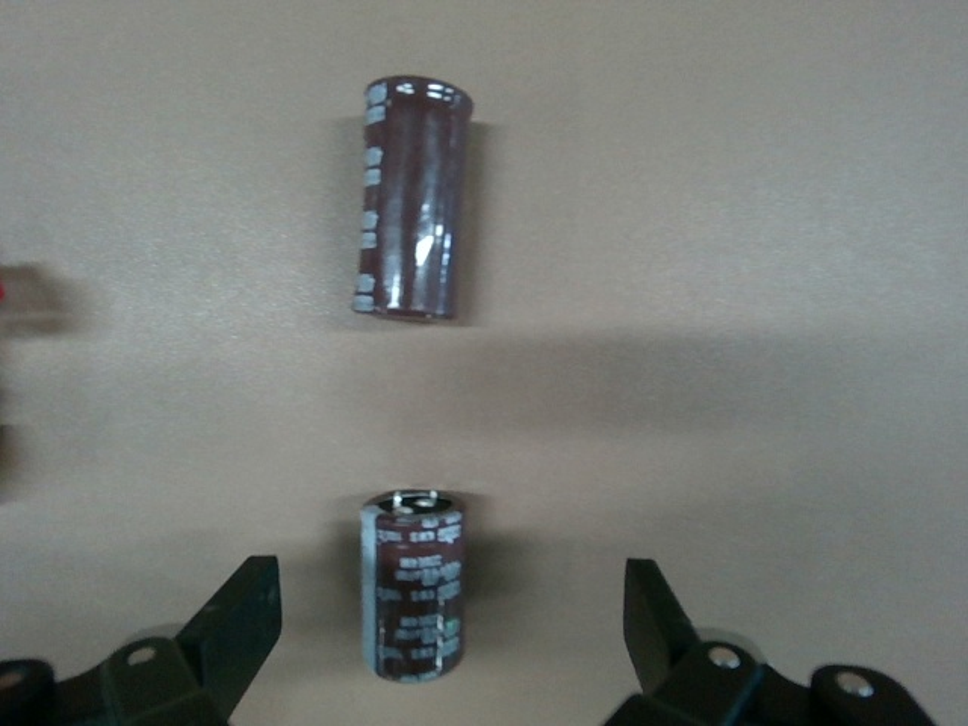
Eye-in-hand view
what length is the dark brown electrolytic capacitor at pixel 418,117
It comes to about 6.1cm.
Give your best guess for how wide the dark brown electrolytic capacitor at pixel 418,117 is.
2.5cm or so.
